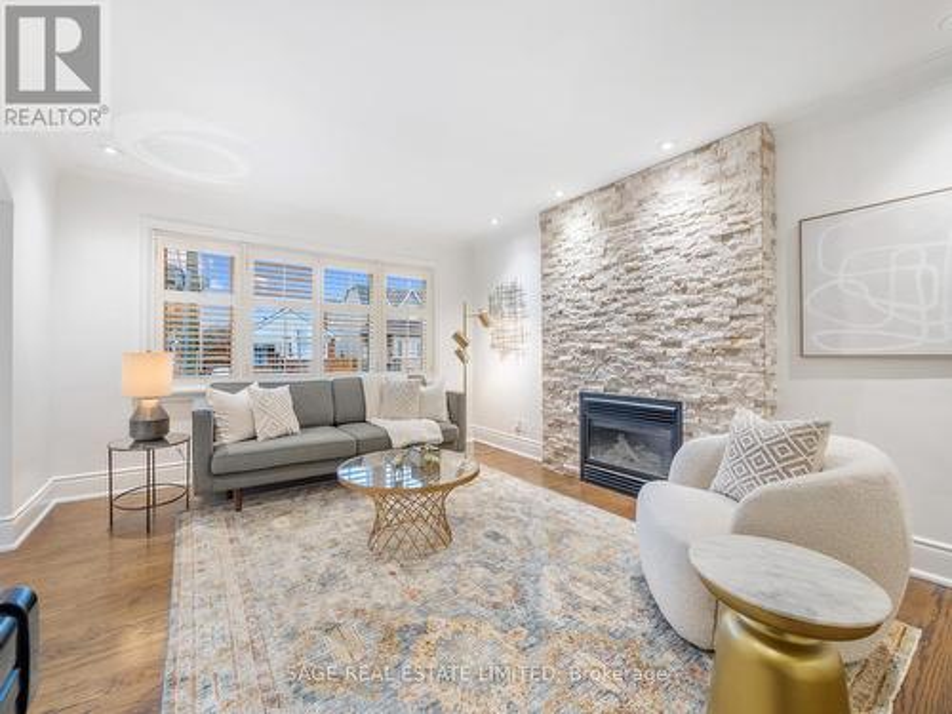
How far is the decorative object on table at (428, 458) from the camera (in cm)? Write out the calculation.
Endpoints: (429, 444), (429, 475)
Physical span ≈ 20.5 cm
Span in pixels = 475 − 444 = 31 px
Focal length ≈ 410 px
Depth = focal length × physical span / span in pixels = 410 × 20.5 / 31 = 271.1 cm
